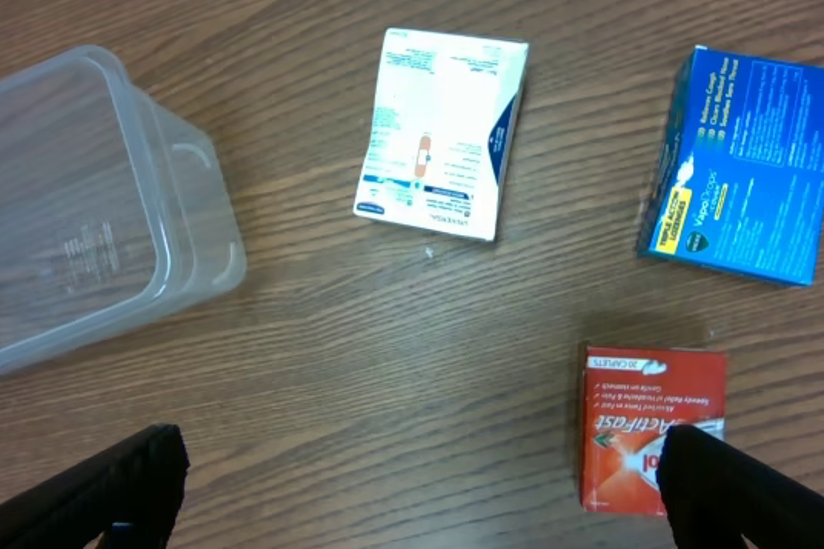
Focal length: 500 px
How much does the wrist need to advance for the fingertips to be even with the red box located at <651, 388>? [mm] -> 141 mm.
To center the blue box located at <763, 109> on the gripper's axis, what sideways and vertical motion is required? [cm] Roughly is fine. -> Right 18 cm, up 4 cm.
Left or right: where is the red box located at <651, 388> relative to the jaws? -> Right.
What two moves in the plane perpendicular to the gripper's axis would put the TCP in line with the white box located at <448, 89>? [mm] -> Right 17 mm, up 47 mm.
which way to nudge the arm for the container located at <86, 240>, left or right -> Left.
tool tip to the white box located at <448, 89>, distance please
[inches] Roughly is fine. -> 9 in.
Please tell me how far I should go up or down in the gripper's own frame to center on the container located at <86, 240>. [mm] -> Down 56 mm.
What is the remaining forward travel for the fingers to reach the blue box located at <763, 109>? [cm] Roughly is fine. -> 20 cm.
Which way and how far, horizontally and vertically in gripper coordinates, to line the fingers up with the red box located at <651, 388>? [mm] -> Right 123 mm, down 94 mm.
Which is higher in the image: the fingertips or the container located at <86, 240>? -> The container located at <86, 240>.
